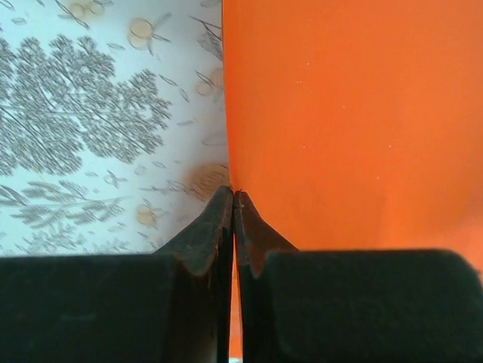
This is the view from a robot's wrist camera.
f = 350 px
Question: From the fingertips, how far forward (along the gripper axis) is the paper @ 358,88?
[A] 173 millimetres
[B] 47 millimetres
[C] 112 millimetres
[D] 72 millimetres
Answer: D

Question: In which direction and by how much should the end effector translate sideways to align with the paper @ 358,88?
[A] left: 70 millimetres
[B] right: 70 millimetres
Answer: B

